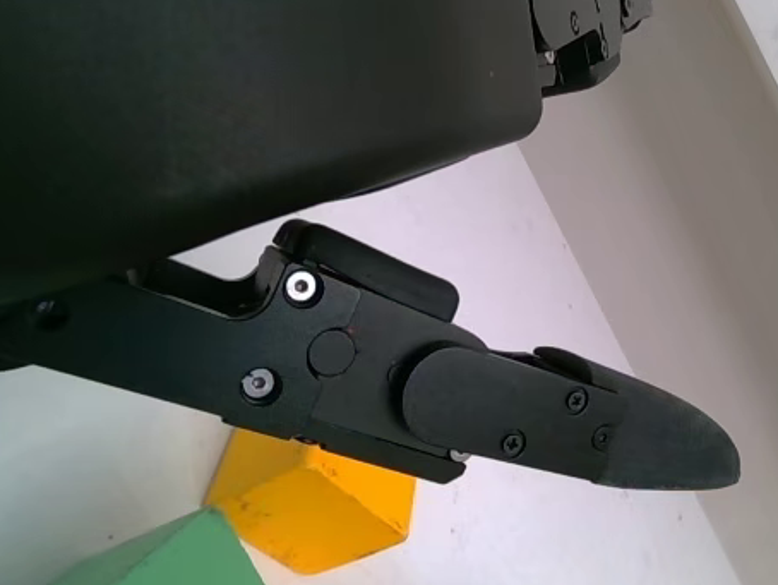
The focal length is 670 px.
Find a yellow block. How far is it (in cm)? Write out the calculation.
Pixel: (316, 508)
Opposite edges: (215, 479), (403, 540)
Size in pixels = sqrt((403 - 215)^2 + (540 - 479)^2) = 198 px
Actual size: about 6.2 cm
Distance from the camera = focal length * actual size / size in pixels = 670 * 6.2 / 198 = 21.0 cm
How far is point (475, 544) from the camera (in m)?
0.316
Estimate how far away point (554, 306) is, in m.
0.553
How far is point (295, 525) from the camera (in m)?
0.207
